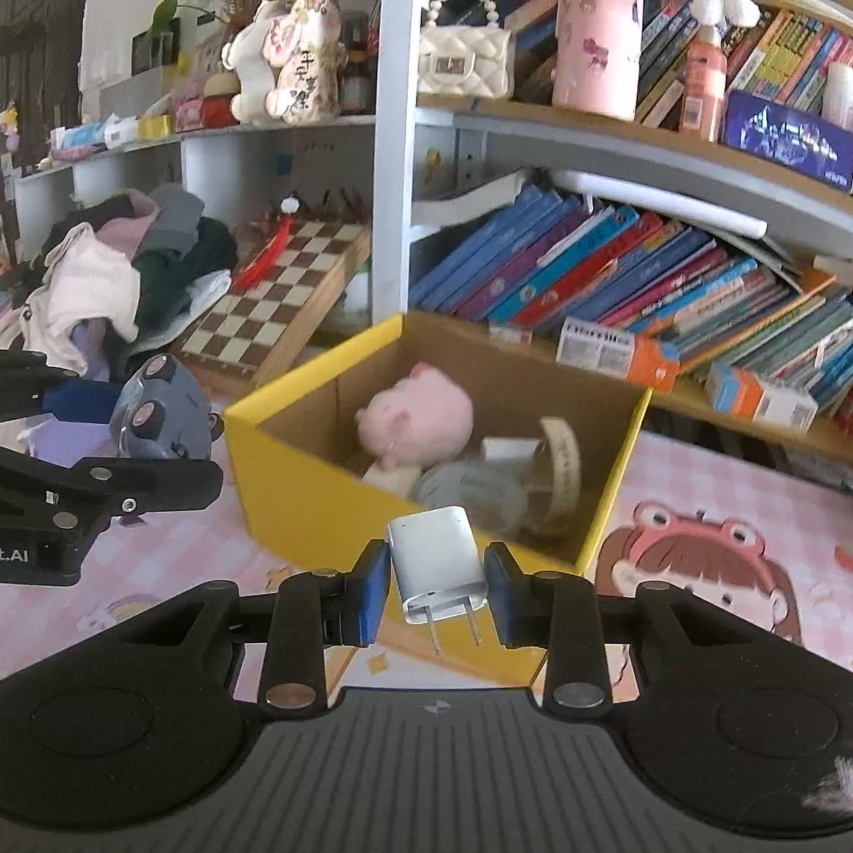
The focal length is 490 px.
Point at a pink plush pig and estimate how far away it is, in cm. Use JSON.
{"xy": [418, 422], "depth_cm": 38.2}
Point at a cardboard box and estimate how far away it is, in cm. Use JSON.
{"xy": [298, 460], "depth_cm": 27.3}
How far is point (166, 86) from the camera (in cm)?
75.1
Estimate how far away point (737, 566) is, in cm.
36.2
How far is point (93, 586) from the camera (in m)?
0.303
